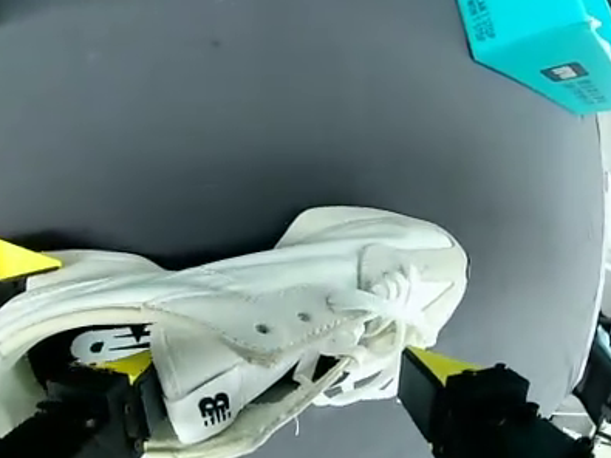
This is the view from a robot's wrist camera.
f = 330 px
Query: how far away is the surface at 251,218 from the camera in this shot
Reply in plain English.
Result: 19.2 centimeters, roughly.
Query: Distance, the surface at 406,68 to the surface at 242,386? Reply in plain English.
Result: Just about 24.9 centimeters.
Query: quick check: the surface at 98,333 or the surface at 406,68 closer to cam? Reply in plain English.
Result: It looks like the surface at 98,333 is nearer.
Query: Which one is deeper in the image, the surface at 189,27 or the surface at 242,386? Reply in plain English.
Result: Farther: the surface at 189,27
